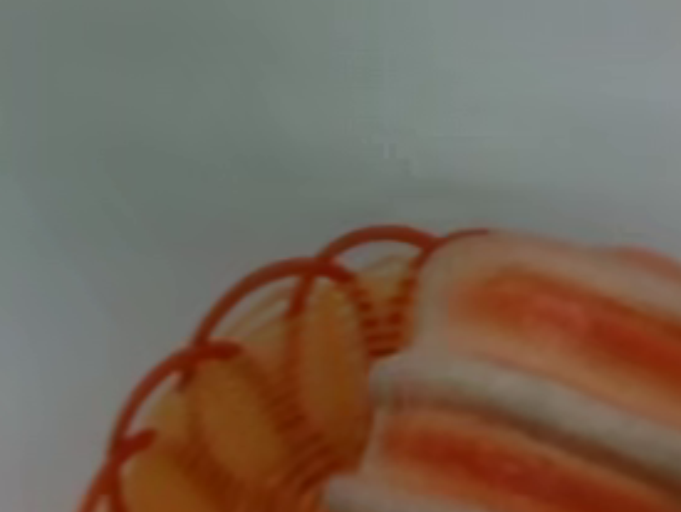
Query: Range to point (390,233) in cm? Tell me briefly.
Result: Measured from the camera, point (390,233) is 35.1 cm away.
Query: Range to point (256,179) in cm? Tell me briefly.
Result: Measured from the camera, point (256,179) is 35.2 cm away.
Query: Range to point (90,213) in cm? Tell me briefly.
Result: Measured from the camera, point (90,213) is 34.0 cm away.
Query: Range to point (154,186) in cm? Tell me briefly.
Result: Measured from the camera, point (154,186) is 34.7 cm away.
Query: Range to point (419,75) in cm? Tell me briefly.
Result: Measured from the camera, point (419,75) is 37.6 cm away.
